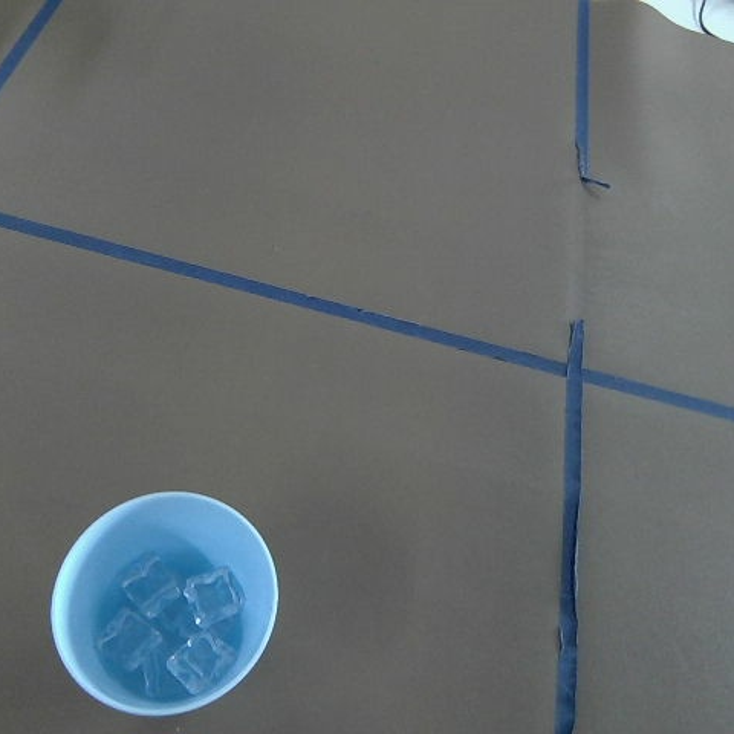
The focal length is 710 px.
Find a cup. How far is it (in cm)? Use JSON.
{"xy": [147, 523], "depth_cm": 27.8}
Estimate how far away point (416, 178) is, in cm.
48.6
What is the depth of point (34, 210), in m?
0.421
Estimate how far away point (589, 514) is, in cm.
38.4
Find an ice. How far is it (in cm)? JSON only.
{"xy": [216, 597], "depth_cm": 29.8}
